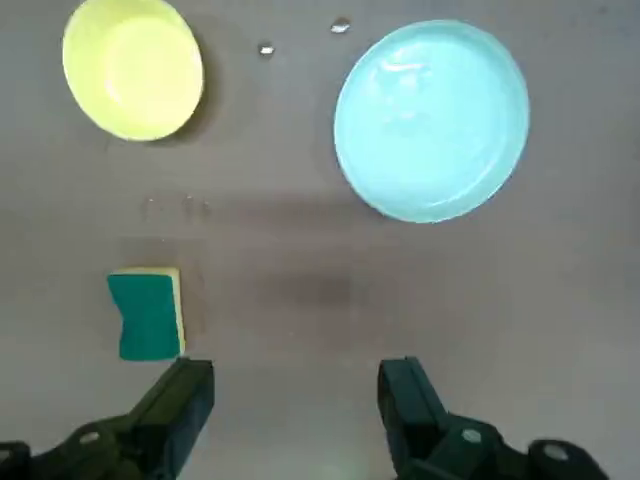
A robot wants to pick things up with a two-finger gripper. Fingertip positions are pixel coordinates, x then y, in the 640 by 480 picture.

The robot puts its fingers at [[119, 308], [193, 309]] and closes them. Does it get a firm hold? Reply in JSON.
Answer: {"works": true}

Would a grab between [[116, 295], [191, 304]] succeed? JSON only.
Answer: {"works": true}

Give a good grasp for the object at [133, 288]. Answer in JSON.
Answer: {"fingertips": [[120, 322], [193, 321]]}

